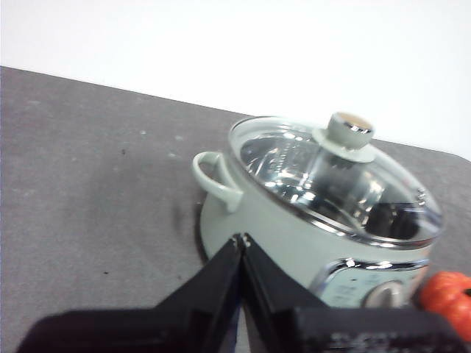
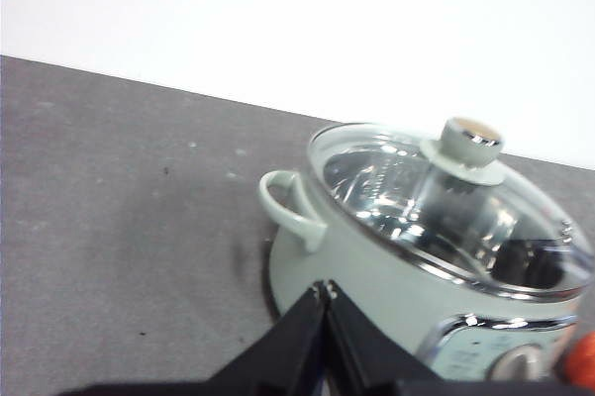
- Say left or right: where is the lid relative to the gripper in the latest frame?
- right
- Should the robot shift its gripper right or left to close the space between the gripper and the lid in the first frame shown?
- right
